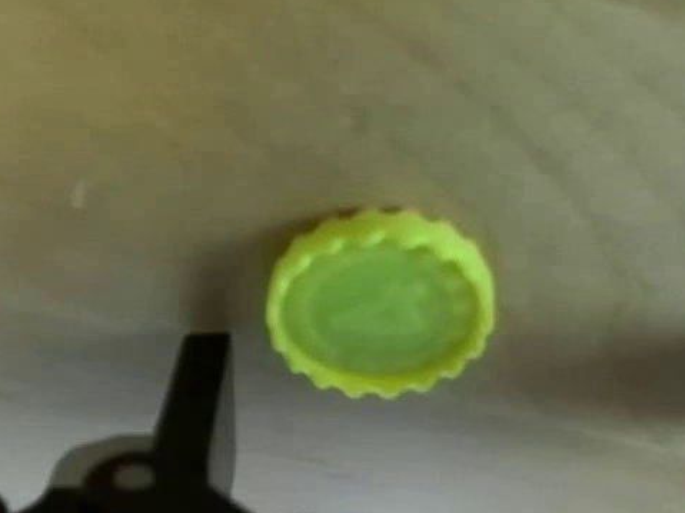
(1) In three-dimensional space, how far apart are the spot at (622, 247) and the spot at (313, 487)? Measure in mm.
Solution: 71 mm
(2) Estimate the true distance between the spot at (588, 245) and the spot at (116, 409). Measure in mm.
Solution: 78 mm
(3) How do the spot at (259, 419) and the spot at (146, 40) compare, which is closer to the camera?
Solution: The spot at (146, 40)
